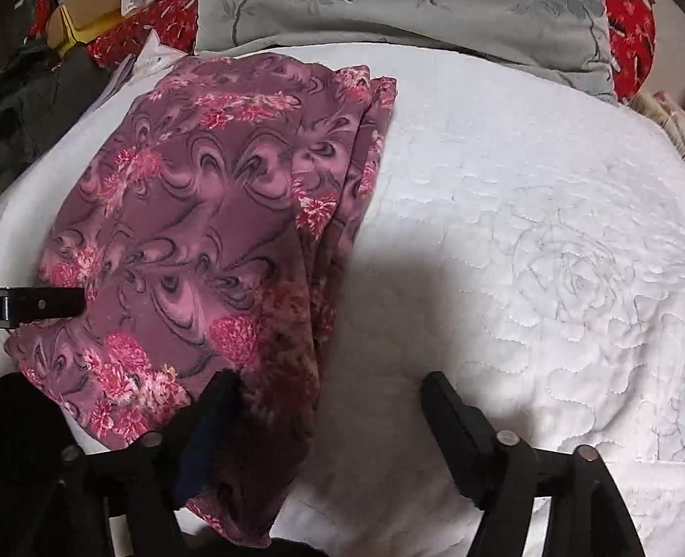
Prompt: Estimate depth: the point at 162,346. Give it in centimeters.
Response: That's 10.6 cm.

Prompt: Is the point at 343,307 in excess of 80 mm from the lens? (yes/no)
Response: yes

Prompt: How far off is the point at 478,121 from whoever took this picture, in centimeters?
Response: It's about 20.4 cm away.

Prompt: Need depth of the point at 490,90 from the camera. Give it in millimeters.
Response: Around 235 mm.

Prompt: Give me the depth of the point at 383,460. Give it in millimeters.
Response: I'd say 105 mm.

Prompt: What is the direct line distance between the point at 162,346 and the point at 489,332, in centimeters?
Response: Somewhere around 13.7 cm.

